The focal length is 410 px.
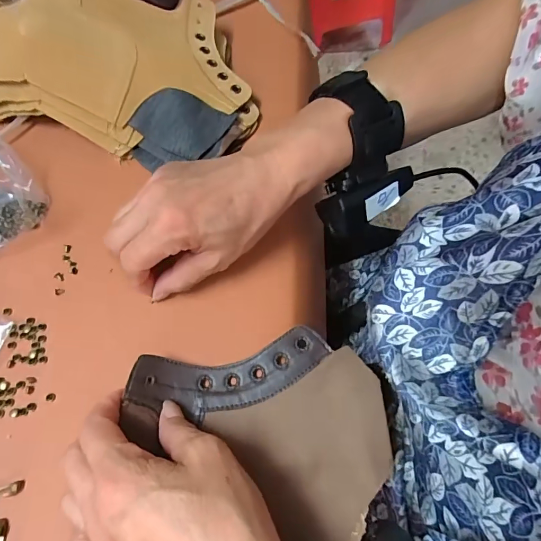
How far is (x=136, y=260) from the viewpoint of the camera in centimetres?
24.3

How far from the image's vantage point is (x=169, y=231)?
0.759ft

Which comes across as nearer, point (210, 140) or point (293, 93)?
point (210, 140)

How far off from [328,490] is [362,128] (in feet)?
0.70

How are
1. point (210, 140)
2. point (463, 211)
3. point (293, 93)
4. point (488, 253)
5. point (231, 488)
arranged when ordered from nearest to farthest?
point (231, 488) → point (488, 253) → point (463, 211) → point (210, 140) → point (293, 93)

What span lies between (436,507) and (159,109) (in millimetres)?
334

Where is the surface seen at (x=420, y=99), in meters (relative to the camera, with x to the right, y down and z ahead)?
(0.093, -0.107, 0.273)

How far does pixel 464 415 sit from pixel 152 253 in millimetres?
181

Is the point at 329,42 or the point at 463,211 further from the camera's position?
the point at 329,42

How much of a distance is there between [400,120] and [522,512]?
0.22 m

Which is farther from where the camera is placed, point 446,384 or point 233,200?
point 233,200

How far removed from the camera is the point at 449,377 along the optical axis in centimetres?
21.3

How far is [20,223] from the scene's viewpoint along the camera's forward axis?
31.3 cm

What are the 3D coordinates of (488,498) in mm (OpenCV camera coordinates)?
(96, 102, 184)

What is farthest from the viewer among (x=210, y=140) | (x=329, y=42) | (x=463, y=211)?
(x=329, y=42)

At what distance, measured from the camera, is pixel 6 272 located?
297 millimetres

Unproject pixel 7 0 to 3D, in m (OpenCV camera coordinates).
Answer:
(-0.228, -0.233, 0.352)

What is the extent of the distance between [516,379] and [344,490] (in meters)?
0.10

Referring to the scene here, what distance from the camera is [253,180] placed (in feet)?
0.82

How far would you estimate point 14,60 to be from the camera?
1.047 feet

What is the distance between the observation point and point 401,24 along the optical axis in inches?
64.30

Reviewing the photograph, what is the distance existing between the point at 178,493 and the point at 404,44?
0.29 meters

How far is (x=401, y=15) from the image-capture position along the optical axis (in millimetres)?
1648
